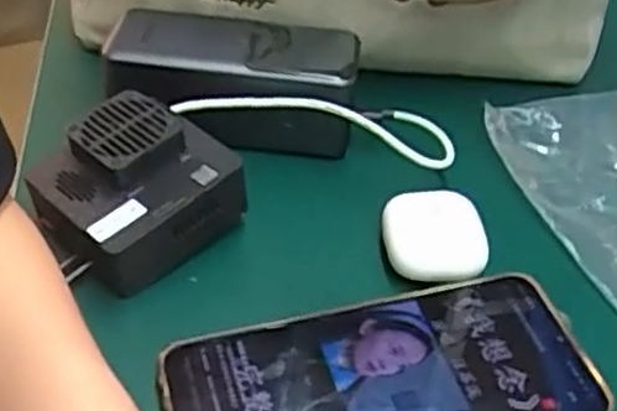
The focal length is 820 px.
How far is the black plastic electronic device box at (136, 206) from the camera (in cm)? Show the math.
Edges: (69, 126), (206, 248)
Real span ≈ 8.3 cm
Apparent span = √((206 − 69)² + (248 − 126)²) = 183 px
Depth = focal length × real span / apparent span = 820 × 8.3 / 183 = 37.2 cm
